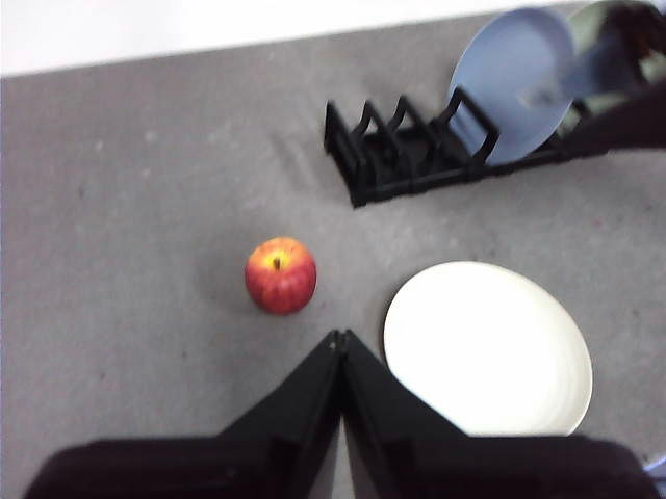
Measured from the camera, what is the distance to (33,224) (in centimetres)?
53.9

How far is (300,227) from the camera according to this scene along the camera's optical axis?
0.569 meters

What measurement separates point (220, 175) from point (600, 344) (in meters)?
0.486

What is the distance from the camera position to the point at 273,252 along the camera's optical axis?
1.524ft

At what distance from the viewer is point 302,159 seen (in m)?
0.642

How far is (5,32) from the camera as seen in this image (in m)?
0.658

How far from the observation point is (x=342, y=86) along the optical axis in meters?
0.753

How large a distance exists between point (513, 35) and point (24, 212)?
640mm

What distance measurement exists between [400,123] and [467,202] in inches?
5.65

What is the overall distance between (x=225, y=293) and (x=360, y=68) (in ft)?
1.576

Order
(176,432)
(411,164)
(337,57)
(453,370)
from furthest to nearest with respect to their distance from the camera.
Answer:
1. (337,57)
2. (411,164)
3. (453,370)
4. (176,432)

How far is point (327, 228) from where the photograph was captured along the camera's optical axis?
0.571 m

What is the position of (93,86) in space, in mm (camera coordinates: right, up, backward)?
(-366, 242, -703)

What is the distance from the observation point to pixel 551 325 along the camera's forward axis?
49.7cm

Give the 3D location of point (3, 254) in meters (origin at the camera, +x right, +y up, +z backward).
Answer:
(-0.364, -0.005, -0.512)

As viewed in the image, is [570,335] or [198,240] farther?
[198,240]

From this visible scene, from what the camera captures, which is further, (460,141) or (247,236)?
(460,141)

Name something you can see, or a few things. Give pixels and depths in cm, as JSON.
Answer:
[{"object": "plate", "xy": [488, 348], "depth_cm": 48.2}, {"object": "apple", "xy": [279, 274], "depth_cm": 45.0}, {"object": "rack", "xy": [406, 167], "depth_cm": 60.5}]
